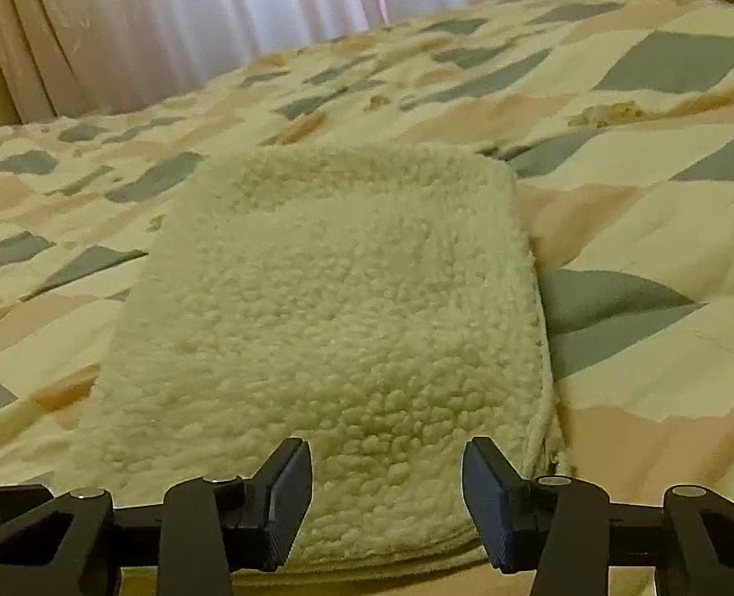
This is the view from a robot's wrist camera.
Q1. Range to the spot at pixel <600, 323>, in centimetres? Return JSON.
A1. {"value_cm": 33.0}

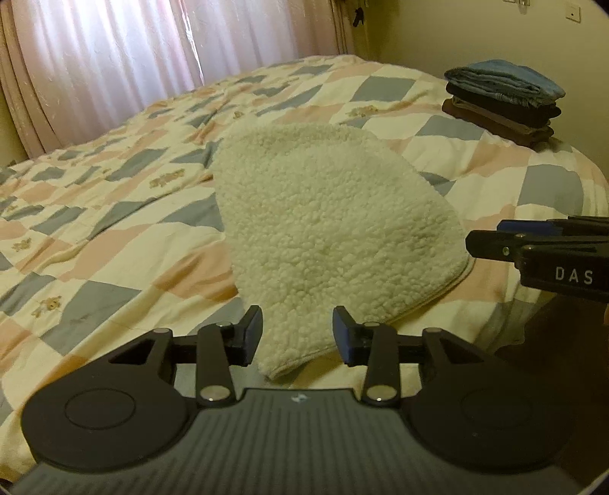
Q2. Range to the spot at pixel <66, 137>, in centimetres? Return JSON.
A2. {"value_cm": 142.2}

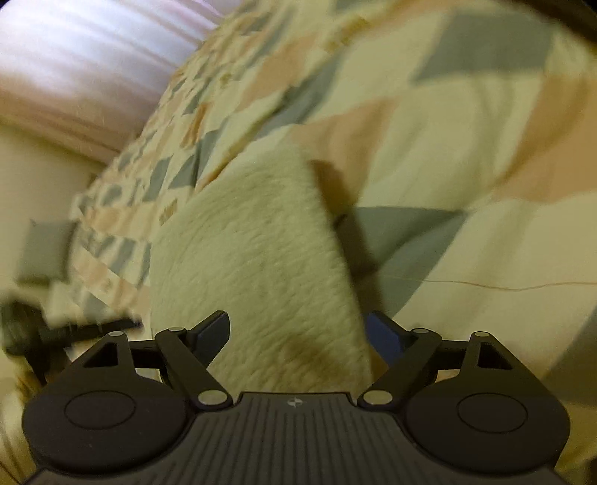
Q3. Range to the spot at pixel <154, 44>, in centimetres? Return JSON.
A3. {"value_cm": 123.5}

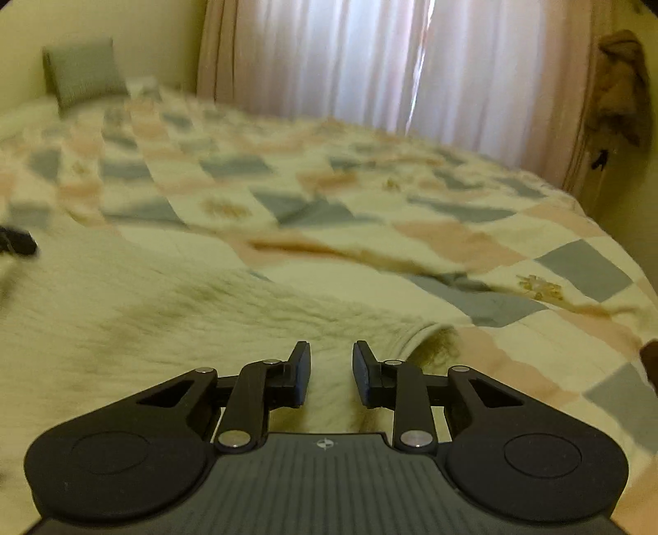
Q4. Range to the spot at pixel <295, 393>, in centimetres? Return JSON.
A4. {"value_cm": 9.2}

